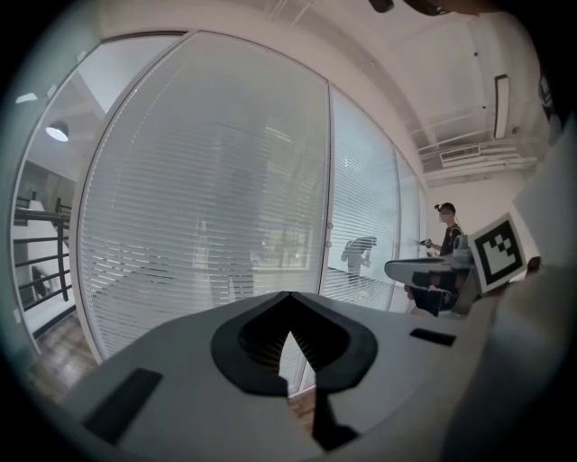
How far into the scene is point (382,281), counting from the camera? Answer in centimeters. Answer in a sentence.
I'd estimate 83.1 cm.
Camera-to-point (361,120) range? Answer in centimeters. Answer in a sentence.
Its depth is about 71.7 cm.
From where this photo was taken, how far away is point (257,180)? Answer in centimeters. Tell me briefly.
Somewhere near 44.2 cm.
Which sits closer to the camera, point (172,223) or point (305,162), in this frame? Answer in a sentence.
Pretty sure it's point (172,223).
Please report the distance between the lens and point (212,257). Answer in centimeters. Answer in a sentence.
The depth is 38.1 cm.
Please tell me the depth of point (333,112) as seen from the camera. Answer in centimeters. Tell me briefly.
Roughly 59.4 cm.
